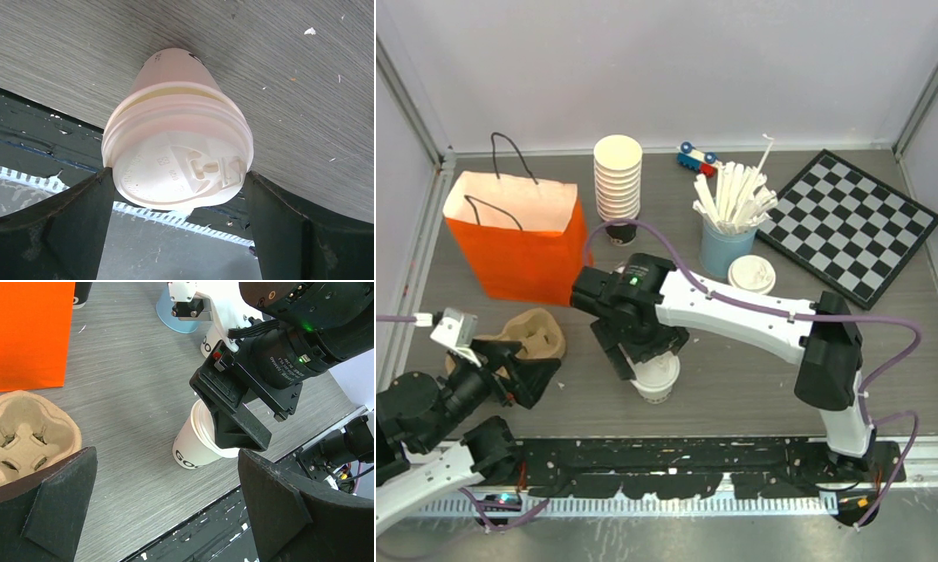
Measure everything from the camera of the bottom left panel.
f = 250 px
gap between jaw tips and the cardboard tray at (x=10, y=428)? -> approximately 231 millimeters
